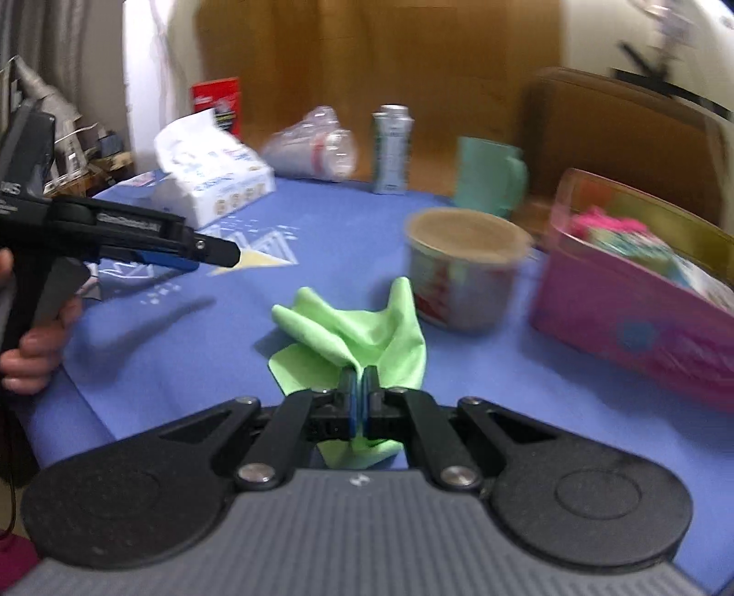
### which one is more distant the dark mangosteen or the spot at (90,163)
dark mangosteen not found

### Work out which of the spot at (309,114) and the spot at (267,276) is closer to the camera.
the spot at (267,276)

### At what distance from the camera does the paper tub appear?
approx. 18.7 cm

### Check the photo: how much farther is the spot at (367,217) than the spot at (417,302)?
approx. 15.9 cm

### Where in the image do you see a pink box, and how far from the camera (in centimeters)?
(642,317), 15.0 cm

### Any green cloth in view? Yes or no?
yes

